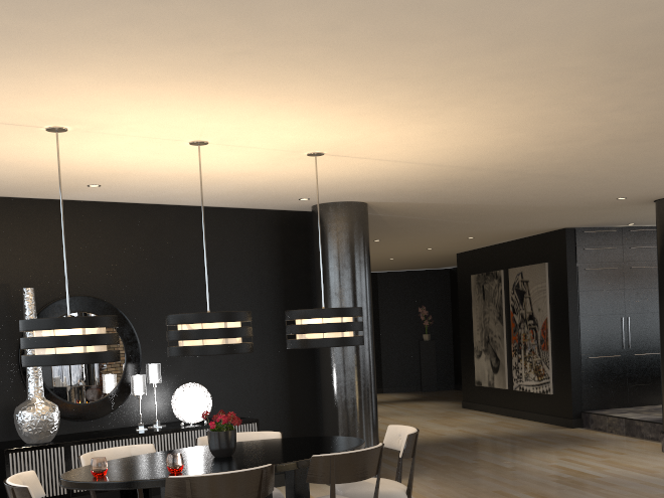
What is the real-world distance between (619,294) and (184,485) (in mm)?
9069

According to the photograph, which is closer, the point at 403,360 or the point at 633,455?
the point at 633,455

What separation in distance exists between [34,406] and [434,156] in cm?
355

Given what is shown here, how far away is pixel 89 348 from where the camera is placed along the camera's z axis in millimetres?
4864

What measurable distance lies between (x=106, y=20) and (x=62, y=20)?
0.51 feet

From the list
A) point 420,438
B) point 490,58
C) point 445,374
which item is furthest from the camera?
point 445,374

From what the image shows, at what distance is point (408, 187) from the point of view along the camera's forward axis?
793 cm

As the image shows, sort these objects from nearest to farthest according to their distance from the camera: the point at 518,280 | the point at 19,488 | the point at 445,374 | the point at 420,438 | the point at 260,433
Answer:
the point at 19,488 → the point at 260,433 → the point at 420,438 → the point at 518,280 → the point at 445,374

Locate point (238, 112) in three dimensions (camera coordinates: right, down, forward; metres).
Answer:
(-0.50, -0.73, 4.95)

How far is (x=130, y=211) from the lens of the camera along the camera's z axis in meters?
7.94

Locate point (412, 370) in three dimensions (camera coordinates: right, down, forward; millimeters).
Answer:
(1827, 2734, 19855)

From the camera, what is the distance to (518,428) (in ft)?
40.3

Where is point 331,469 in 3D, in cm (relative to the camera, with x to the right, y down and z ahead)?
(0, 129, 511)

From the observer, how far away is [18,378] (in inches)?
282

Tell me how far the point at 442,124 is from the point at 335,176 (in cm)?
178

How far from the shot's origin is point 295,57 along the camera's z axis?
4.05m

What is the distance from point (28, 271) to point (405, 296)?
13.4 metres

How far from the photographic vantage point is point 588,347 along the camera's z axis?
1209 cm

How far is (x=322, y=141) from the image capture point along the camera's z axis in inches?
229

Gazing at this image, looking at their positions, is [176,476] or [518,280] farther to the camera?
[518,280]

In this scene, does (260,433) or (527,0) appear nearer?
(527,0)

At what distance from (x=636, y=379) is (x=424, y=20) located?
32.1ft

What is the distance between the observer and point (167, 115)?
4937mm
